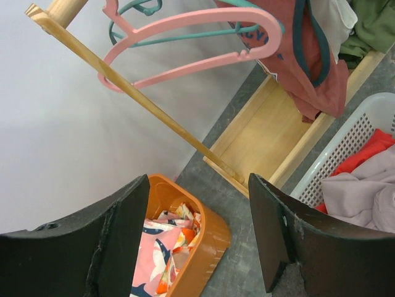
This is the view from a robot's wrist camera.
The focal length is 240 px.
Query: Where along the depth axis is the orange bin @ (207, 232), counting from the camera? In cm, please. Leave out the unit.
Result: 52.6
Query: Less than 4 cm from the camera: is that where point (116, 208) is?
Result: No
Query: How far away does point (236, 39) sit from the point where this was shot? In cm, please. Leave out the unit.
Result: 80.5
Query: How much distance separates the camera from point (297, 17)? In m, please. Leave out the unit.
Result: 0.425
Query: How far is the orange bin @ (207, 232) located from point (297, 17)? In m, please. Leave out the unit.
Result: 0.454
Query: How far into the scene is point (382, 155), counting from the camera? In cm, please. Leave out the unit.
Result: 44.6
